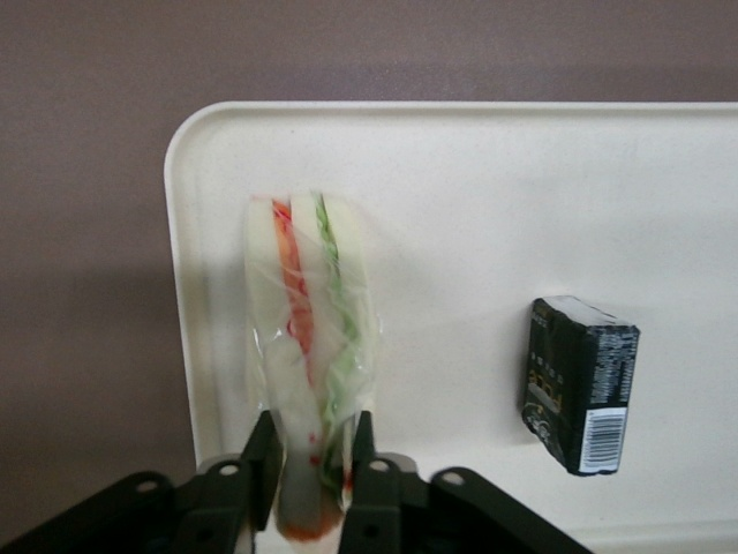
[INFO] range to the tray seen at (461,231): 23.5 cm.
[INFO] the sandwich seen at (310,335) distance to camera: 17.9 cm.
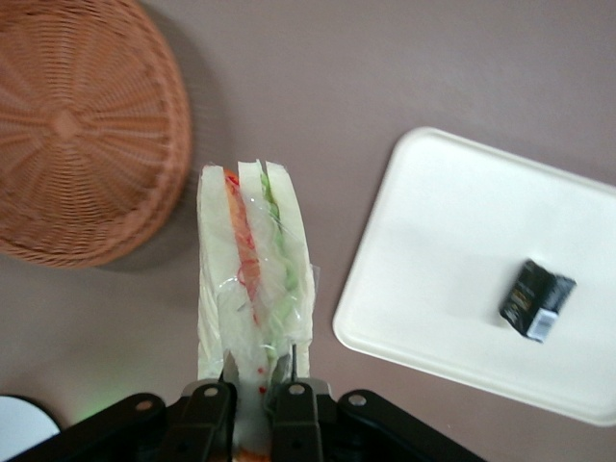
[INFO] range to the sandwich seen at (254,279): 15.3 cm.
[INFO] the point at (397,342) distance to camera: 45.4 cm.
